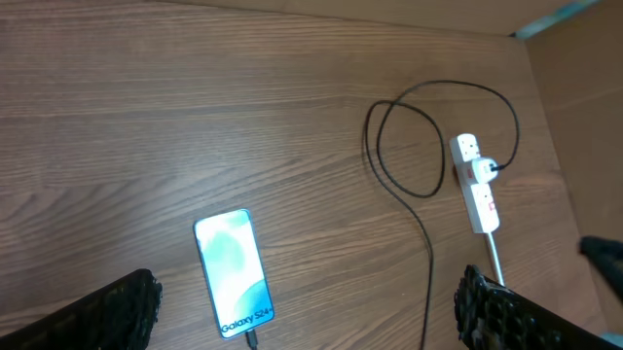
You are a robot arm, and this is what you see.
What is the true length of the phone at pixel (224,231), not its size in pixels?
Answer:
At its longest, the phone at pixel (224,231) measures roughly 15.9 centimeters.
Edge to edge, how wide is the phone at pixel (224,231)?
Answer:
Side to side, the width of the phone at pixel (224,231) is about 7.3 centimeters.
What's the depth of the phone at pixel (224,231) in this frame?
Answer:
The scene depth at the phone at pixel (224,231) is 43.0 centimeters.
